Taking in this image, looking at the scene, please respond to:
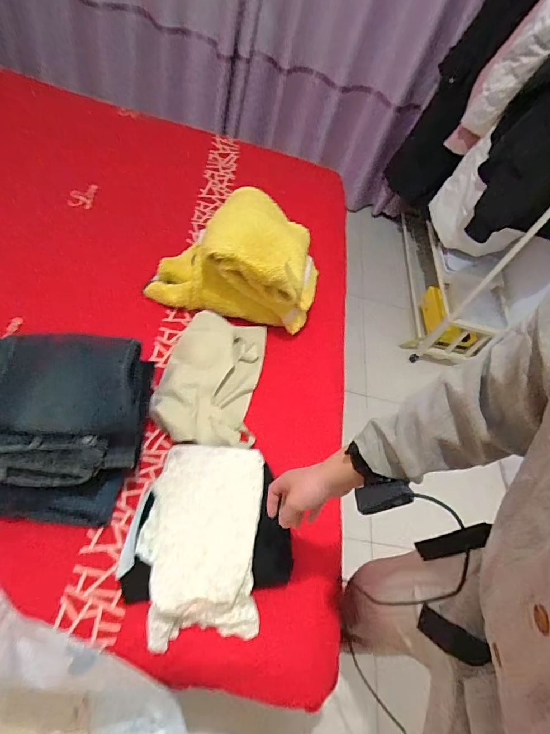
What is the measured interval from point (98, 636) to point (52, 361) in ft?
1.59

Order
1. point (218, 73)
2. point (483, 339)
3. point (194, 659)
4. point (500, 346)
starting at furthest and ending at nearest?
point (218, 73), point (483, 339), point (194, 659), point (500, 346)

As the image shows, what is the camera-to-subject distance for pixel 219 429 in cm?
96.9

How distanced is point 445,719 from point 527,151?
64.42 inches

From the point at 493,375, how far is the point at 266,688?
27.98 inches

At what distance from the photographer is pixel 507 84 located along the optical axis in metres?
1.68

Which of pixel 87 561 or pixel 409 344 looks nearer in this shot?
pixel 87 561

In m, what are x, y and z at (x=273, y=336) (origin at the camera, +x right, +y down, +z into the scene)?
(-0.004, -0.087, 1.164)

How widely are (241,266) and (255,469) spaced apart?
1.584 ft

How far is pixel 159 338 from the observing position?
3.583 feet

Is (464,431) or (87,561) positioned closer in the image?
(464,431)

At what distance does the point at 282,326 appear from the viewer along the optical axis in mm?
1176

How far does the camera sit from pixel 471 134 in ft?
6.52

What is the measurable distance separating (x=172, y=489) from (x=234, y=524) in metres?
0.14

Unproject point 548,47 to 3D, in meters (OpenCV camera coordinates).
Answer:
(1.083, -1.264, 1.623)

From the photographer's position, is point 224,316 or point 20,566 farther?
point 224,316

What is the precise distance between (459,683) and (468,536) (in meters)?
0.19

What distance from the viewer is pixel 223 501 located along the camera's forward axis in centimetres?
83.1

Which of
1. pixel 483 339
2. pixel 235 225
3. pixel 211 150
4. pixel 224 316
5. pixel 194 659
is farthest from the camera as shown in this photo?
pixel 483 339

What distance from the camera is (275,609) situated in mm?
800

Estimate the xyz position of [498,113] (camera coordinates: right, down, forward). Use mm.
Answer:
(964, -1094, 1766)

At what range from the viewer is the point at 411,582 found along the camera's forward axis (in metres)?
0.70

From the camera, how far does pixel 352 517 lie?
3.495 ft
